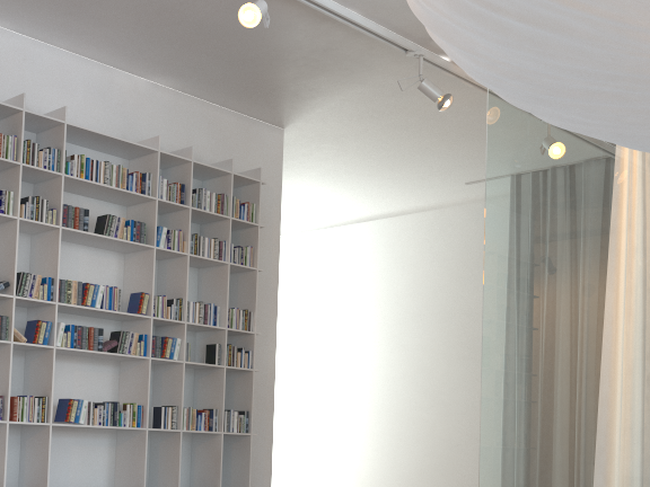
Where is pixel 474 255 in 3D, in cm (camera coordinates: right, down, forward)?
(102, 9, 701)

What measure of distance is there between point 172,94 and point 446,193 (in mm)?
2495

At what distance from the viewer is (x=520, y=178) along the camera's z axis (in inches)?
117

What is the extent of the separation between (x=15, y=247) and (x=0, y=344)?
405mm

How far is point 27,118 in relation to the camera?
14.1 ft

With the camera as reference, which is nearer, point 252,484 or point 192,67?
point 192,67

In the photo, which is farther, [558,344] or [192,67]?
[192,67]

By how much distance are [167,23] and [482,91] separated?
1.57 m

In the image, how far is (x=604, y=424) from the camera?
266cm

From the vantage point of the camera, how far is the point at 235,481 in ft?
16.2

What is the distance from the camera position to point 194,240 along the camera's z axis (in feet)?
15.9

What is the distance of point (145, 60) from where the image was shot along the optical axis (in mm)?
4767

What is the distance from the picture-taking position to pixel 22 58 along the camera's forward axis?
448cm

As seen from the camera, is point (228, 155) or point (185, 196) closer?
point (185, 196)

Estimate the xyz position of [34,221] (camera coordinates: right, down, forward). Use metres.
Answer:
(-1.21, -0.09, 4.15)

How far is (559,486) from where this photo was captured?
270 cm

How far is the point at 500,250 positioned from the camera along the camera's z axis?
2973mm

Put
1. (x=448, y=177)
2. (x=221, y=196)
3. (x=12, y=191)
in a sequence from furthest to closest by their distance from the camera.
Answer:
(x=448, y=177) > (x=221, y=196) > (x=12, y=191)

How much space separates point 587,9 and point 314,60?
3677 mm

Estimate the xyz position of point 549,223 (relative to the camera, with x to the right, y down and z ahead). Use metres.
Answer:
(0.63, -0.05, 2.89)

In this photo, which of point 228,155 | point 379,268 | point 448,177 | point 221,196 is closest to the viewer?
point 221,196

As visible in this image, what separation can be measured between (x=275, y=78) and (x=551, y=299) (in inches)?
98.1

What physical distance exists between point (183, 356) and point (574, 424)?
238cm
